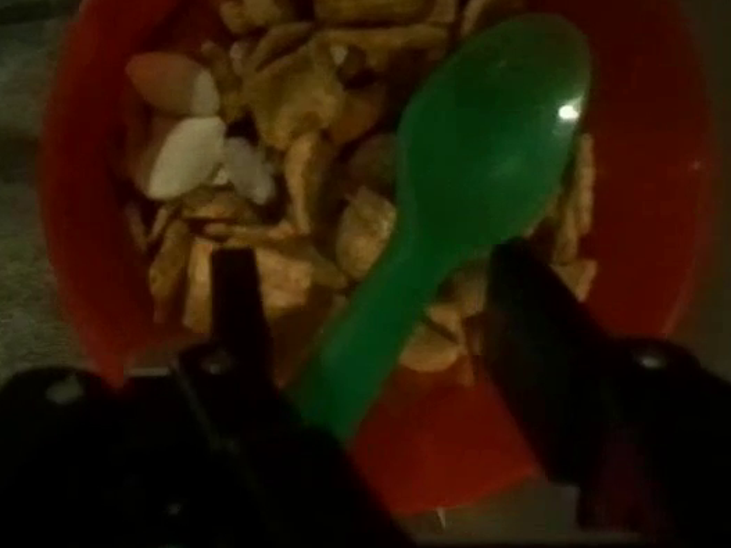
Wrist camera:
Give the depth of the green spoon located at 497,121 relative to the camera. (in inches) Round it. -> Maybe 7 in.
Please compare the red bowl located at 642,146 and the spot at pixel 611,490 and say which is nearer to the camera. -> Pretty sure it's the spot at pixel 611,490.
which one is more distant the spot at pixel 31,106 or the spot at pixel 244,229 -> The farther one is the spot at pixel 31,106.
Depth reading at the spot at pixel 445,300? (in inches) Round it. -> The camera is 8 in from the spot at pixel 445,300.
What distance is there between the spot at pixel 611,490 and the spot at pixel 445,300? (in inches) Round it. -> 3 in or so.
